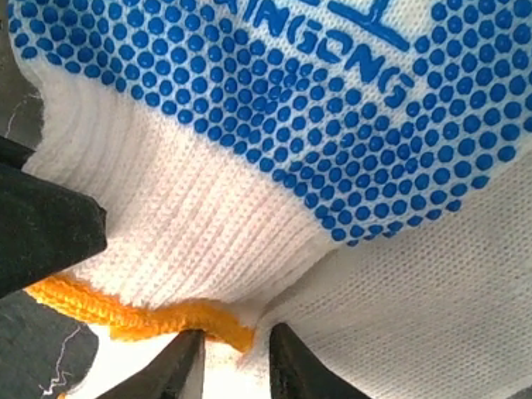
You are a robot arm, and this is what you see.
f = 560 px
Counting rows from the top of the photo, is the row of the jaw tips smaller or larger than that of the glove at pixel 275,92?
Larger
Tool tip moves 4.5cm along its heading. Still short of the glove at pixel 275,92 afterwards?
Nope
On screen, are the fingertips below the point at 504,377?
Nope
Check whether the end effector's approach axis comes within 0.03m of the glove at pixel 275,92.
Nope
